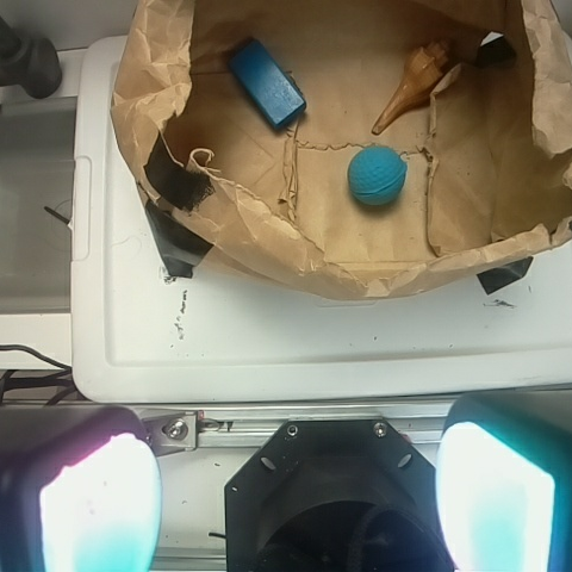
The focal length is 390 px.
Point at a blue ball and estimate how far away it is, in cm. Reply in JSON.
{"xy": [378, 169], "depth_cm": 27.4}
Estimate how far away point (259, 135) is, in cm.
30.0
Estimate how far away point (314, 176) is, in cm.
29.6
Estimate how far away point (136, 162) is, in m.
0.184
